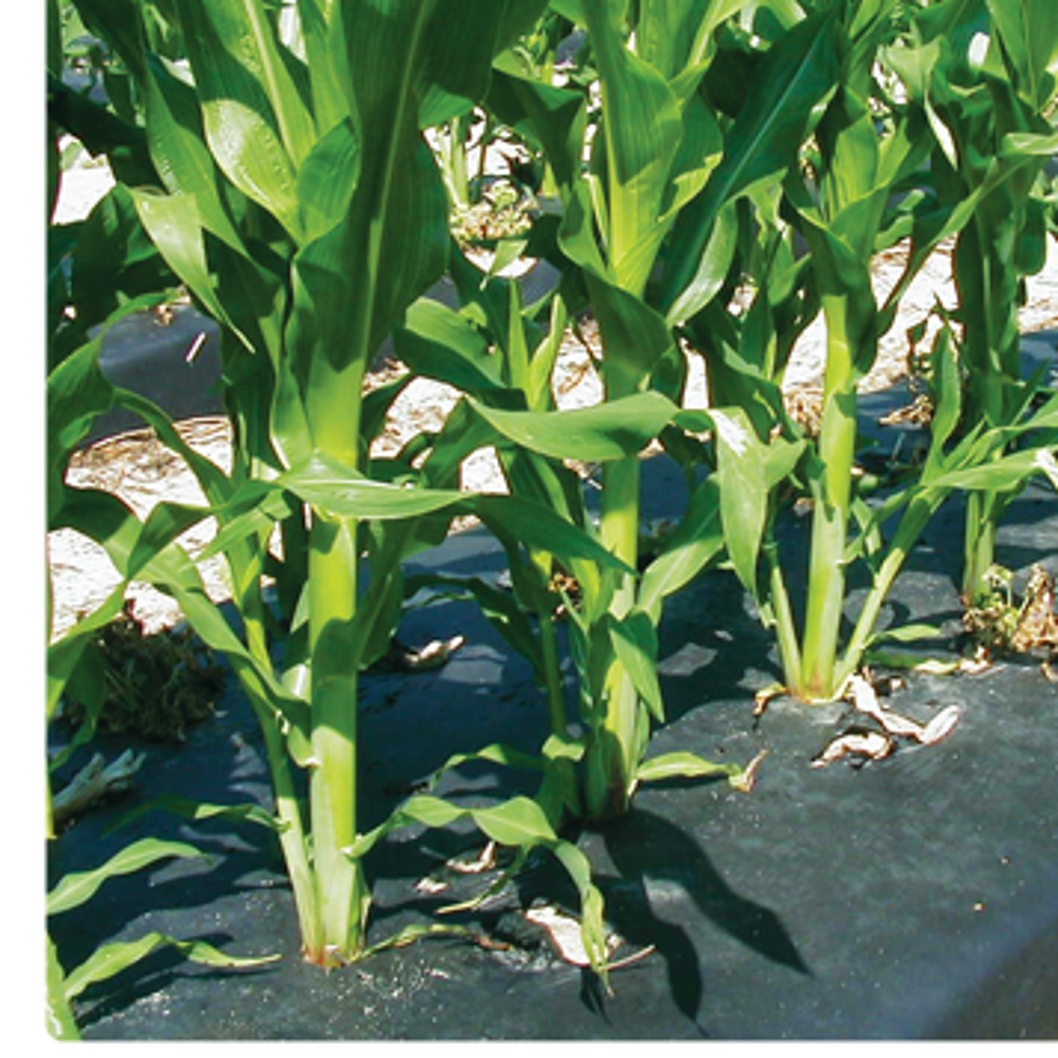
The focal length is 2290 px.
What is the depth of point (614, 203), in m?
1.259
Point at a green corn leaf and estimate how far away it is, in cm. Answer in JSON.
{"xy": [422, 502], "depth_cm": 108.9}
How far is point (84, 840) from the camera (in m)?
1.350
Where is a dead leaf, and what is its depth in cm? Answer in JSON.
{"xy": [573, 940], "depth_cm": 125.9}
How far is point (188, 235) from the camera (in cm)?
118.4
